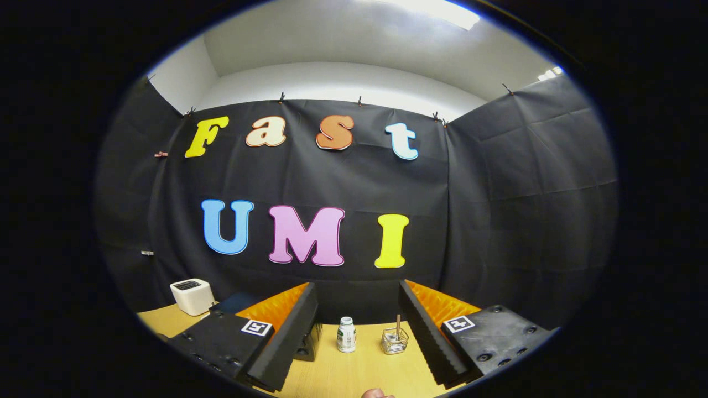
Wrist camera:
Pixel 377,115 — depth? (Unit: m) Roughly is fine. 1.07
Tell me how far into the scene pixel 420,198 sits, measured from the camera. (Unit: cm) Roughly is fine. 100
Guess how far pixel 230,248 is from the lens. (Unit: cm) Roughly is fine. 75
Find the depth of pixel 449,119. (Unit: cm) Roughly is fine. 135
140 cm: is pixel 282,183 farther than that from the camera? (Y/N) N
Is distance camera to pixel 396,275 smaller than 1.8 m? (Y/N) Y
